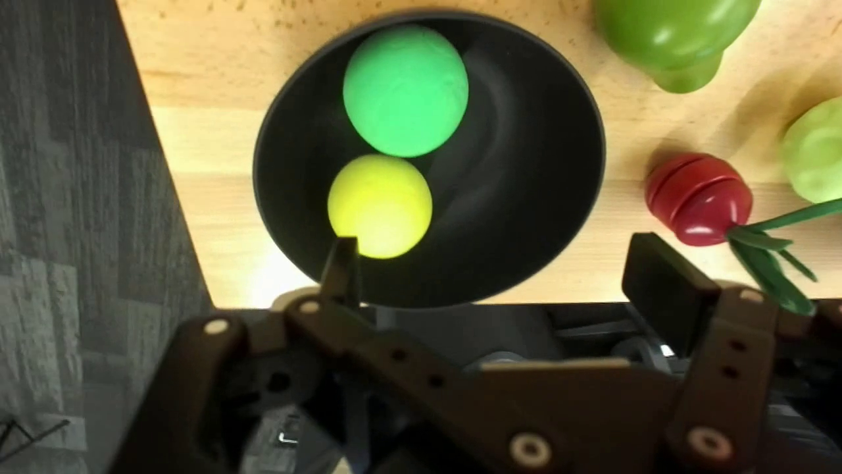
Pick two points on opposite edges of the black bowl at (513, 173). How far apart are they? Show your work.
True size ~ 16.1 cm
Opposite edges: (254, 159), (604, 159)
Apparent size = 604 - 254 = 350 px
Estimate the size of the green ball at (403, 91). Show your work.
True size ~ 5.5 cm
Opposite edges: (360, 135), (451, 44)
Apparent size = sqrt((451 - 360)**2 + (135 - 44)**2) = 129 px
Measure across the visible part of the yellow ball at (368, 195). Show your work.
True size ~ 5.5 cm
Opposite edges: (339, 173), (422, 237)
Apparent size = sqrt((422 - 339)**2 + (237 - 173)**2) = 105 px
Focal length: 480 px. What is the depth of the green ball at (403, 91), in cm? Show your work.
Depth = focal length * true size / apparent size = 480 * 5.5 / 129 = 20.5 cm
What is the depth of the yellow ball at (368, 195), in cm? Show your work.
Depth = focal length * true size / apparent size = 480 * 5.5 / 105 = 25.1 cm
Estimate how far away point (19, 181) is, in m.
1.245
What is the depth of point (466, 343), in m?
1.308
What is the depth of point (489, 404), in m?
0.074
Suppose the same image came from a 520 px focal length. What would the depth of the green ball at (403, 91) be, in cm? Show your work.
Depth = focal length * true size / apparent size = 520 * 5.5 / 129 = 22.2 cm
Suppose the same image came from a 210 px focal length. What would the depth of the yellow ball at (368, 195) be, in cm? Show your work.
Depth = focal length * true size / apparent size = 210 * 5.5 / 105 = 11.0 cm
